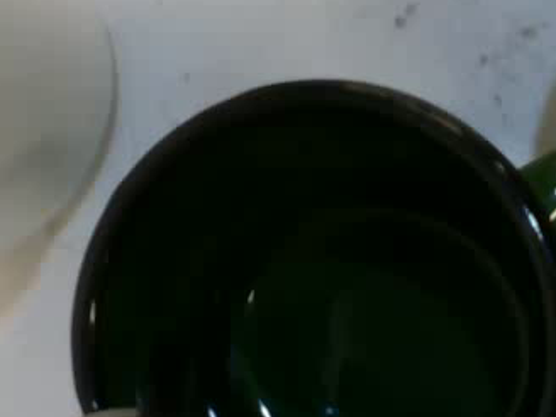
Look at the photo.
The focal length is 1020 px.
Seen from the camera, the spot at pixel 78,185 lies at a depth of 0.28 metres.
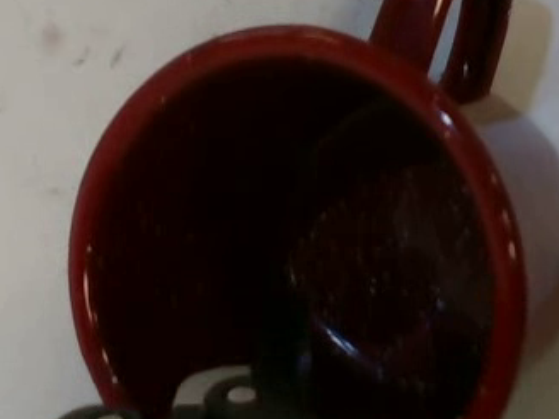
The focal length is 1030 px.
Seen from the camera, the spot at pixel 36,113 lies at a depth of 0.34 metres.
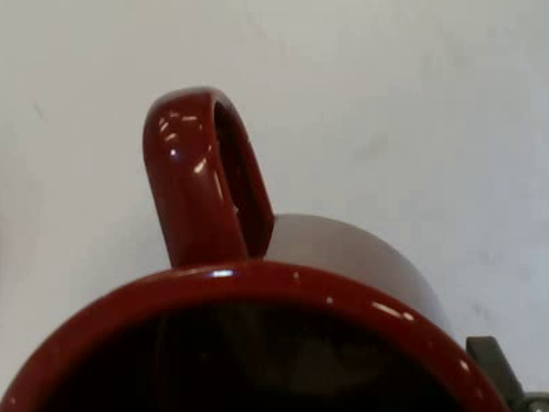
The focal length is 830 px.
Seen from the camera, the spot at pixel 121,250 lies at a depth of 0.36 metres.
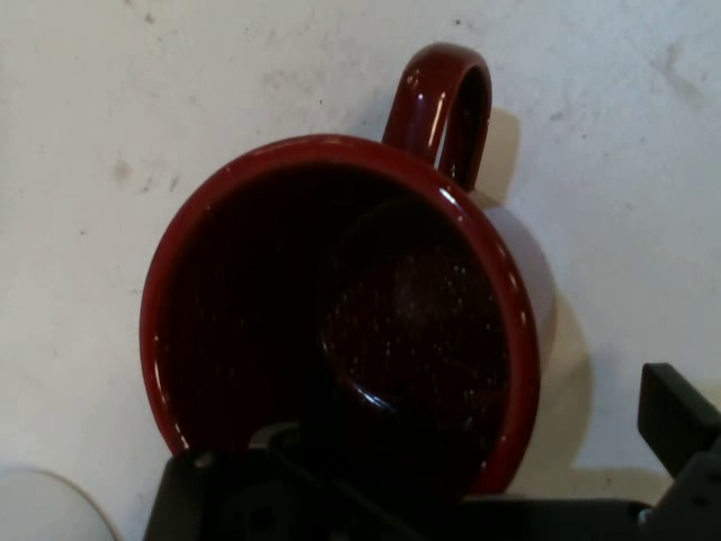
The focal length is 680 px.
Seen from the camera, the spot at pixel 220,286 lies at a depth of 0.19 metres.
